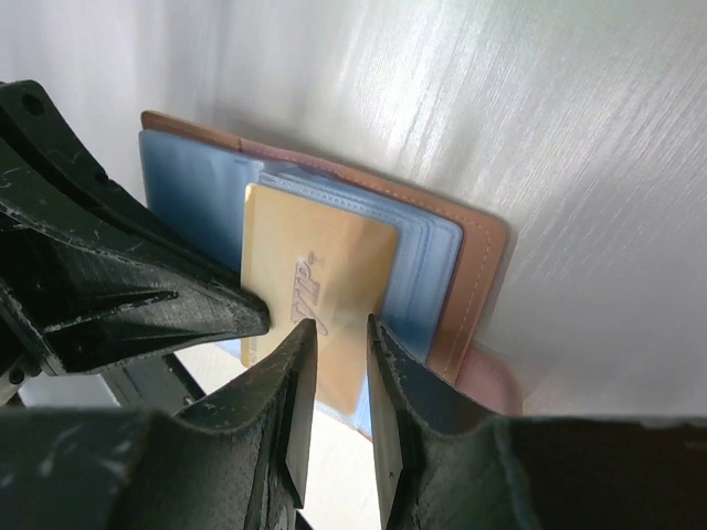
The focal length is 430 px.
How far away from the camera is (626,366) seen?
0.106 metres

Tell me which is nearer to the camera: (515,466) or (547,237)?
(515,466)

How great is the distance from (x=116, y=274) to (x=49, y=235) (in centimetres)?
2.5

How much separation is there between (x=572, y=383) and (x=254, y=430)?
0.092m

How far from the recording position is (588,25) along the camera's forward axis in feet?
0.307

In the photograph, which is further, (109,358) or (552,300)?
(109,358)

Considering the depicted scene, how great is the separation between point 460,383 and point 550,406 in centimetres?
2.8

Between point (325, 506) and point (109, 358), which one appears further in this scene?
point (325, 506)

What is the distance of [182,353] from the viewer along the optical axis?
0.931 ft

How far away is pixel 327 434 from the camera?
19.8 cm

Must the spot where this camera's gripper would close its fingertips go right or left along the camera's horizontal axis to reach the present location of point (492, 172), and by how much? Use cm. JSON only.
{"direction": "right", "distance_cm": 4.1}

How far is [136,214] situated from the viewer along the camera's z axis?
0.161 meters

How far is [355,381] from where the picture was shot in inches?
6.39

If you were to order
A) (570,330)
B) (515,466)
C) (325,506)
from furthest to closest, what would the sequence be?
(325,506), (570,330), (515,466)

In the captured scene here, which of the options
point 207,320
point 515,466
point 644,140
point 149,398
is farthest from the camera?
point 149,398

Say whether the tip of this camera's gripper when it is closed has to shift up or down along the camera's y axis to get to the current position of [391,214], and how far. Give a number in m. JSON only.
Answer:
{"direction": "up", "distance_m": 0.036}

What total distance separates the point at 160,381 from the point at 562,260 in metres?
0.294

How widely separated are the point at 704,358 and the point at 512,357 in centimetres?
4.5

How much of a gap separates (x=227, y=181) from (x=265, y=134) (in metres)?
0.028

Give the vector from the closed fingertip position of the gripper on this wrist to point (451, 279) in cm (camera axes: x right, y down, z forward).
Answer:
(3.3, -1.7, -2.0)

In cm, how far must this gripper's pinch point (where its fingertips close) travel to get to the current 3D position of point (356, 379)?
2.5

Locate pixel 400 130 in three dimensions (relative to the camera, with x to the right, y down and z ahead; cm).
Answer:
(1.4, -4.2, 13.2)

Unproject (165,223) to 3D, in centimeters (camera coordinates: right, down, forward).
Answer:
(-7.3, -1.7, 16.7)

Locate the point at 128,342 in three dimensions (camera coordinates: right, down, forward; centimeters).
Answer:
(-8.9, 2.9, 17.0)

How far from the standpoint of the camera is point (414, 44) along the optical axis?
121 millimetres

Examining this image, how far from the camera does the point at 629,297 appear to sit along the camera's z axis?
10.2 centimetres

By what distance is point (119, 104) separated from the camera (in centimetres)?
25.0
